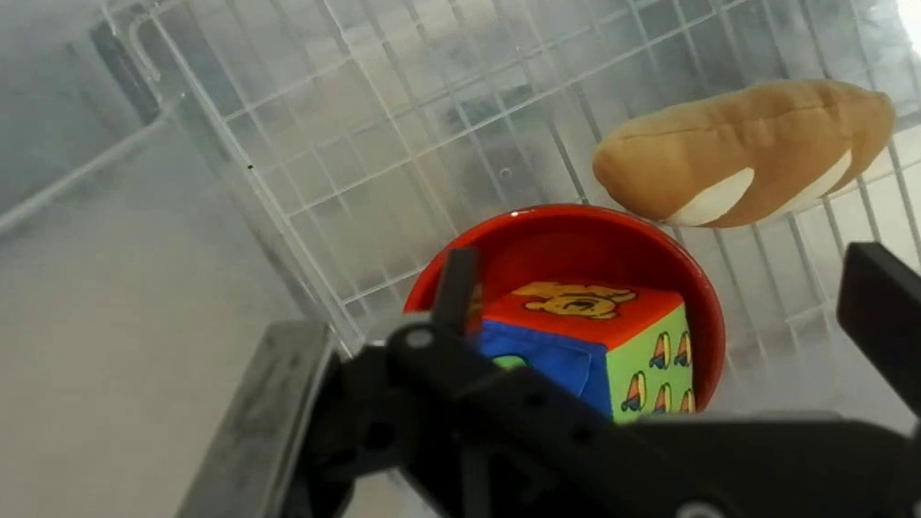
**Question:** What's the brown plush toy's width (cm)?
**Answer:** Roughly 6.5 centimeters

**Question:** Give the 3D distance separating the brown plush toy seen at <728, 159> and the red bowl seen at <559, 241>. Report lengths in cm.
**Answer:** Roughly 9.4 centimeters

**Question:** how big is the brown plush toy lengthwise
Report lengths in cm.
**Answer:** Roughly 14.5 centimeters

